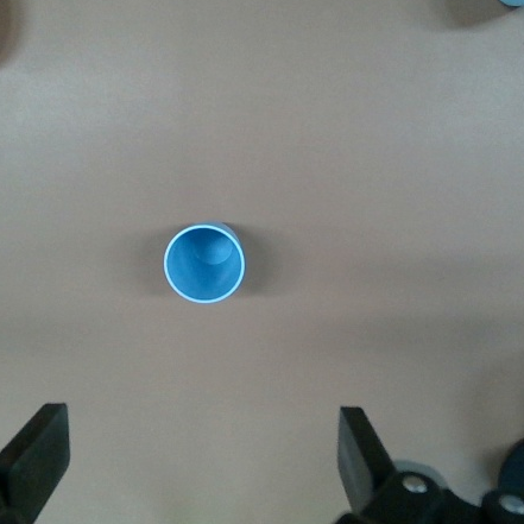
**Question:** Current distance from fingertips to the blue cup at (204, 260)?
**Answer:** 39.6 cm

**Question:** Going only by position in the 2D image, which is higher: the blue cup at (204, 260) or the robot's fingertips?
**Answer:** the blue cup at (204, 260)

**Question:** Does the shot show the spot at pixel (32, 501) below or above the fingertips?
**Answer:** below

